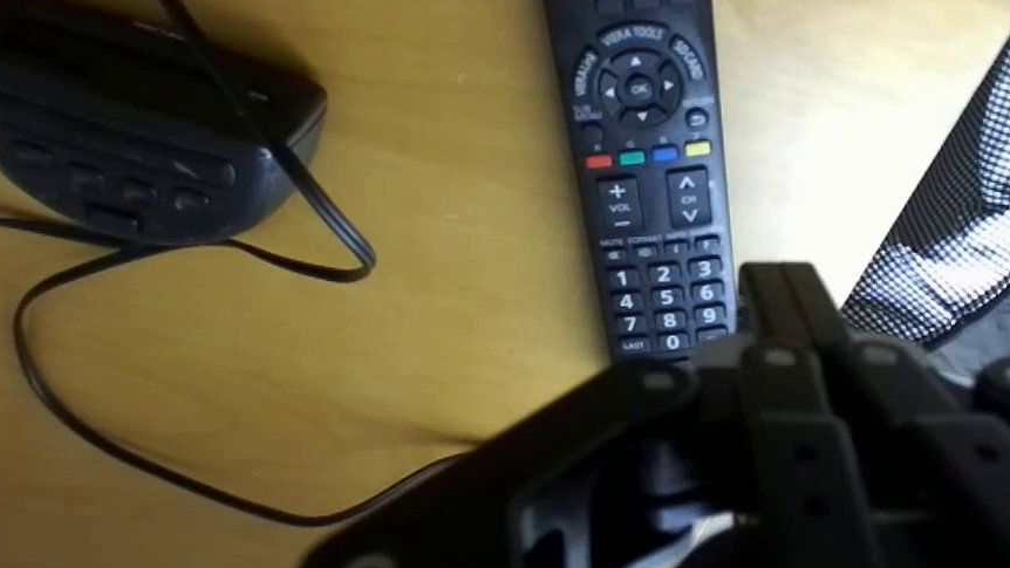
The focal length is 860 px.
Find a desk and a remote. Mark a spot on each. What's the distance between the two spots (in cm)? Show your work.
Desk: at (428, 108), depth ≈ 29.0 cm
Remote: at (641, 138), depth ≈ 27.6 cm
Difference across the image ≈ 7.2 cm
Depth difference = 29.0 - 27.6 = 1.4 cm
Straight-line distance = sqrt(difference across the image^2 + depth difference^2) = sqrt(7.2^2 + 1.4^2) = 7.3 cm
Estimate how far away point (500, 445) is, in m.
0.11
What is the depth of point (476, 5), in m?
0.27
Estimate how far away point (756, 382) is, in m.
0.12
